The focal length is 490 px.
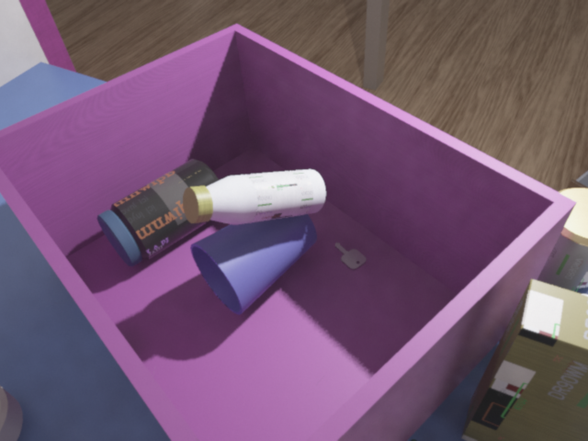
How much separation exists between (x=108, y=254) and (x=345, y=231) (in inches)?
10.66

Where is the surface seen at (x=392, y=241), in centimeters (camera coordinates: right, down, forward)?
(10.7, 2.2, 53.3)

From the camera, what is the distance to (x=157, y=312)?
0.504 meters

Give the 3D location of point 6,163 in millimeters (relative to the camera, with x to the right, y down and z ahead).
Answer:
(-267, -53, 459)

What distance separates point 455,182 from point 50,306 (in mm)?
425

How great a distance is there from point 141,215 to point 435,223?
0.292m

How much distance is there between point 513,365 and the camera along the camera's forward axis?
30.2 cm

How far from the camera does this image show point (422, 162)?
16.95 inches

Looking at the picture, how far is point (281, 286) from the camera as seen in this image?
51.6 cm

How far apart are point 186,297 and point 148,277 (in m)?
0.054

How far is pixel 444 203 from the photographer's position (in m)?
0.437

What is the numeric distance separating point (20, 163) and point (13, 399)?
215mm

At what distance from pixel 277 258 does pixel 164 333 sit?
0.135 meters

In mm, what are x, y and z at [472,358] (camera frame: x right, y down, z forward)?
(149, 115, 410)

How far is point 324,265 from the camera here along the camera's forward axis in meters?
0.531

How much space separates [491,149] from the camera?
1855mm

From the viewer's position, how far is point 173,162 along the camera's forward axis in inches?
23.31

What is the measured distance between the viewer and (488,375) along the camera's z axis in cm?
35.7
